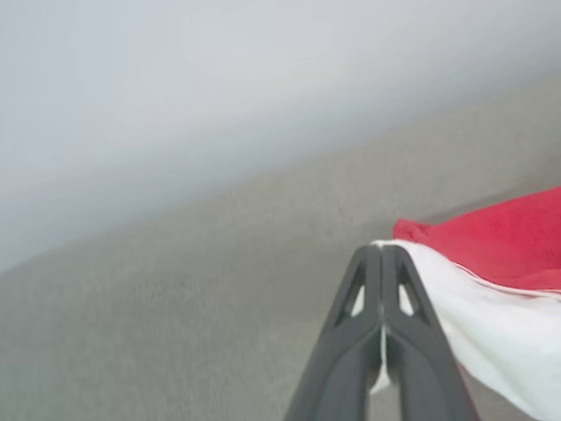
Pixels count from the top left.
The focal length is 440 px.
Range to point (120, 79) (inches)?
About 17.5 in.

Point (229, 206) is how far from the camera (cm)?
The depth is 42.2 cm.

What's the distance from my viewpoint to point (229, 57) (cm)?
Roughly 44.7 cm from the viewpoint.

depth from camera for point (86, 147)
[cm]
The camera is 51.9 cm from point (86, 147).

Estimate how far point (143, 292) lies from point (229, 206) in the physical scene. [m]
Roughly 0.098 m.

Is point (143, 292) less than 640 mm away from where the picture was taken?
Yes

